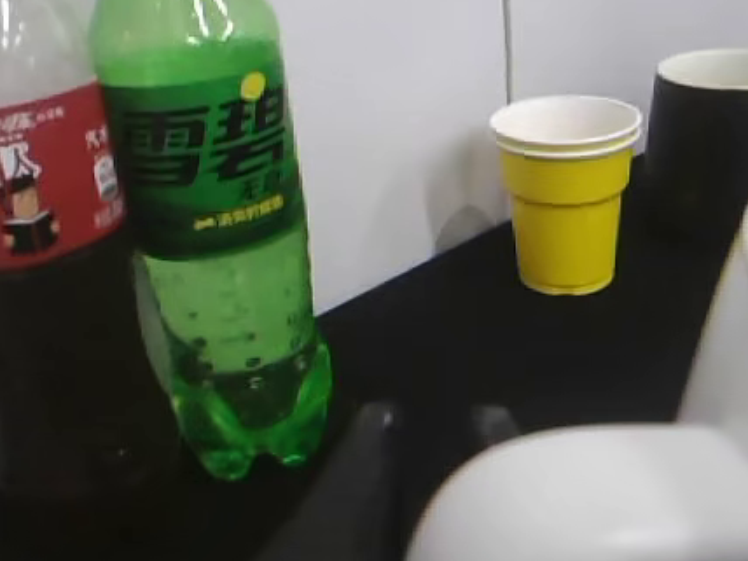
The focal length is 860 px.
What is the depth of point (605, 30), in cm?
53.3
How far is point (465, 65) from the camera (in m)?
0.454
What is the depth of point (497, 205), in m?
0.498
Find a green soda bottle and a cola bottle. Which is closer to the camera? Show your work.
Green soda bottle: at (212, 198), depth: about 26.7 cm
Cola bottle: at (2, 226), depth: about 23.4 cm
Depths: 23.4 < 26.7
Answer: cola bottle
